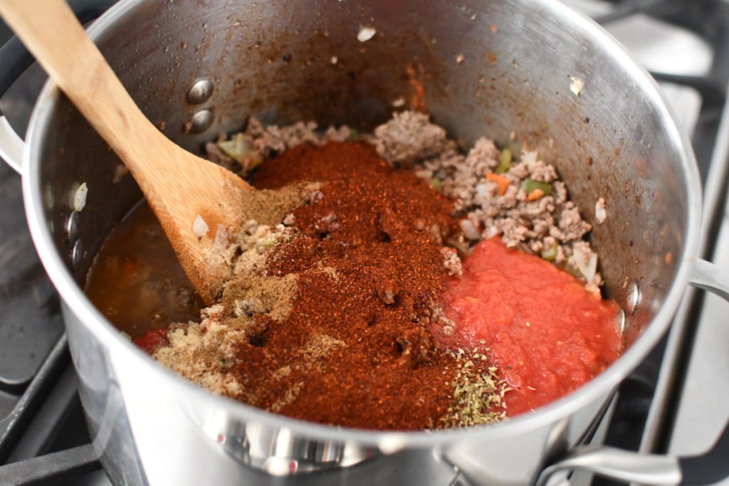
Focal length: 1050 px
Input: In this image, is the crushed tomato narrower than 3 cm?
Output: no
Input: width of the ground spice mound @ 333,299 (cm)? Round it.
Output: roughly 11 cm
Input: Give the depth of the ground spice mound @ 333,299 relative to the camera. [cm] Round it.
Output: roughly 45 cm
